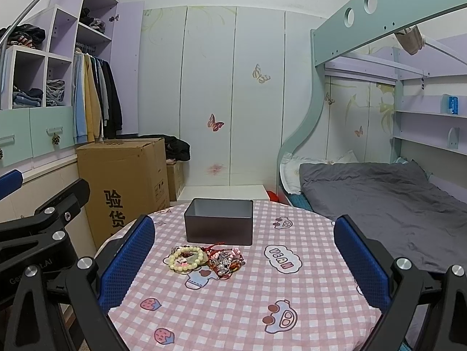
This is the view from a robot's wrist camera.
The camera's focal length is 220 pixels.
### Between the cardboard box at <175, 169> and the grey metal box at <211, 220>, what's closest to the camera?
grey metal box

### Hey, how wide's the grey metal box at <211, 220>? Give it in inches.
5.5

